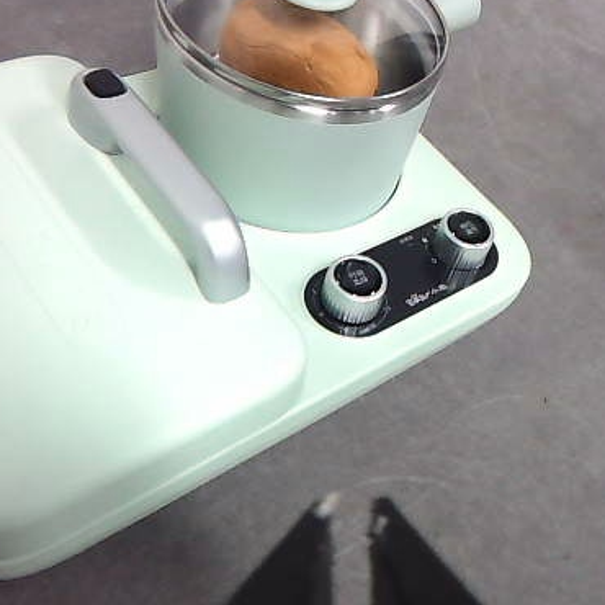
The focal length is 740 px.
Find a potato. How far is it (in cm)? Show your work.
Pixel: (298, 49)
Edge pixels: (227, 22), (377, 80)
Size in the image = √((377 − 227)² + (80 − 22)²) = 161 px
Actual size ≈ 8.5 cm
Distance = focal length × actual size / size in the image = 740 × 8.5 / 161 = 39.1 cm
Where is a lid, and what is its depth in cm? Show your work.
Pixel: (370, 5)
Edge pixels: (169, 36), (447, 36)
Size in the image = 447 − 169 = 278 px
Actual size ≈ 15.2 cm
Distance = focal length × actual size / size in the image = 740 × 15.2 / 278 = 40.5 cm
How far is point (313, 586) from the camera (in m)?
0.10
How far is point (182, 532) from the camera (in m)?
0.38
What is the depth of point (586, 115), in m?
0.66
